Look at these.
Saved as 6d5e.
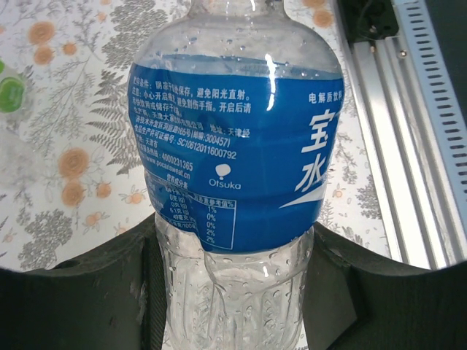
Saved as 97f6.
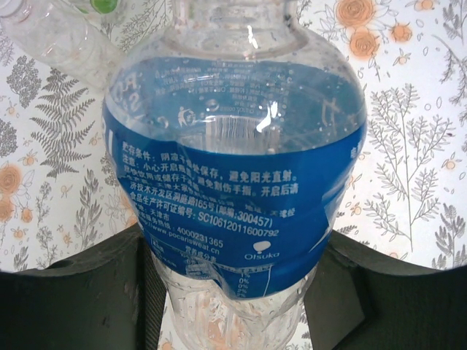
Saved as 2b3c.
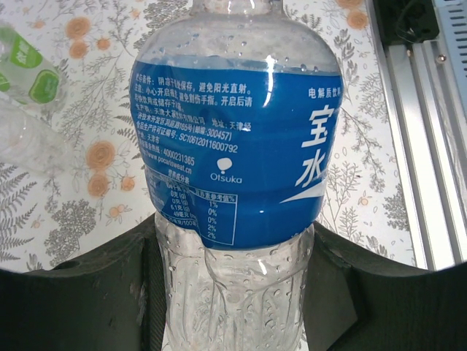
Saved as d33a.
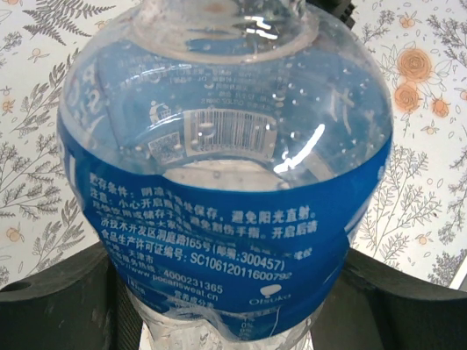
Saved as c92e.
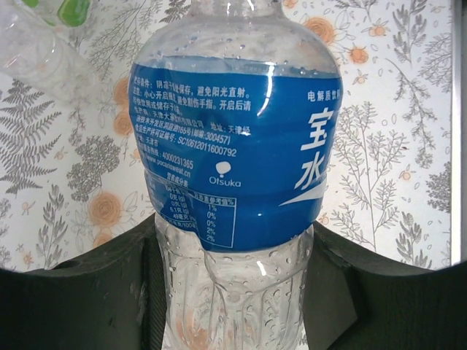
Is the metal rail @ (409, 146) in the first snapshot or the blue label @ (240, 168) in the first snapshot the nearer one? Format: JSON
{"answer": "blue label"}

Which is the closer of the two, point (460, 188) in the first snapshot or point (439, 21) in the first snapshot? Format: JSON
{"answer": "point (460, 188) in the first snapshot"}

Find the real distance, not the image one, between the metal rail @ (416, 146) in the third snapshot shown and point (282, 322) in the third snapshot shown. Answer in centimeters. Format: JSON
{"answer_cm": 33.0}

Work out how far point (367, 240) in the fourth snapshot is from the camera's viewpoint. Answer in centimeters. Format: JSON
{"answer_cm": 34.8}

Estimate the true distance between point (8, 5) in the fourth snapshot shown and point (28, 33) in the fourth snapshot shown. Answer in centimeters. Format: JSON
{"answer_cm": 4.0}

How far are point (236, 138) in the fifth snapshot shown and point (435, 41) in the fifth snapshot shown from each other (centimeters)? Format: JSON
{"answer_cm": 37.4}

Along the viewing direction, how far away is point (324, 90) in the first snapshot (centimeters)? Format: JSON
{"answer_cm": 6.4}

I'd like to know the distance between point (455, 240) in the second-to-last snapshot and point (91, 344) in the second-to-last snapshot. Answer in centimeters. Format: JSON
{"answer_cm": 38.2}

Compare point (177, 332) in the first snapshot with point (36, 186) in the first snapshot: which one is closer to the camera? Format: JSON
{"answer": "point (177, 332) in the first snapshot"}

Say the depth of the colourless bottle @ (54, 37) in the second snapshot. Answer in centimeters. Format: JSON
{"answer_cm": 26.0}

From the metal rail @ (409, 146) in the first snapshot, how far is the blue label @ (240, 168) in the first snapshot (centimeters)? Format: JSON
{"answer_cm": 36.5}

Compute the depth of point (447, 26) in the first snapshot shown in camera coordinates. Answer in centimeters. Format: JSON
{"answer_cm": 39.3}

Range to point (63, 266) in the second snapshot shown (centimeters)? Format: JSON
{"answer_cm": 7.4}

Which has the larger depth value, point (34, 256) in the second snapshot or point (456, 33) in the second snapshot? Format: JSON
{"answer": "point (34, 256) in the second snapshot"}

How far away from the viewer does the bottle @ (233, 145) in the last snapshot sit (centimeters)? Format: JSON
{"answer_cm": 6.3}

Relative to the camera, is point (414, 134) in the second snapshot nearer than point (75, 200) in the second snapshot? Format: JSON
{"answer": true}

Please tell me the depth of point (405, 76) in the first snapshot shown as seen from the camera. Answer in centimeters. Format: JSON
{"answer_cm": 37.7}

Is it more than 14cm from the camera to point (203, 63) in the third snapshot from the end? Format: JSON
{"answer": false}

